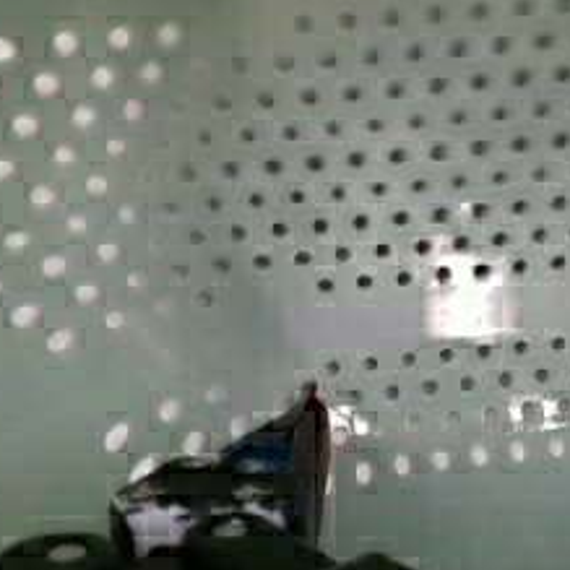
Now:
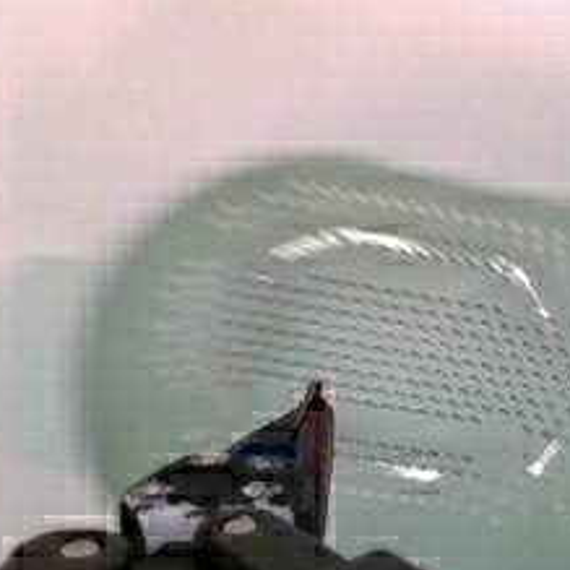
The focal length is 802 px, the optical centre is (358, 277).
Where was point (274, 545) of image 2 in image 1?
on the gripper
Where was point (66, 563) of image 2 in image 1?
on the gripper
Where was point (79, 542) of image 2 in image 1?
on the gripper
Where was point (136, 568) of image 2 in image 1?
on the gripper
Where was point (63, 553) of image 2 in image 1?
on the gripper
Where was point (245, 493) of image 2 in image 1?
on the gripper
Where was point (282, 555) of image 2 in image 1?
on the gripper
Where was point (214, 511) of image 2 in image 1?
on the gripper
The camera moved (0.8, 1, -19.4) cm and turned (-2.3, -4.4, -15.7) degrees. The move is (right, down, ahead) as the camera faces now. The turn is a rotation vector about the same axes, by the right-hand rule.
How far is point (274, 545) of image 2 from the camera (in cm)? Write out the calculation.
Match in image 1: it moves with the camera, so can't triangulate
Depth by eye ≈ 9.9 cm
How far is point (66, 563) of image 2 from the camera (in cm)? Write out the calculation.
Match in image 1: it moves with the camera, so can't triangulate
Depth by eye ≈ 9.5 cm
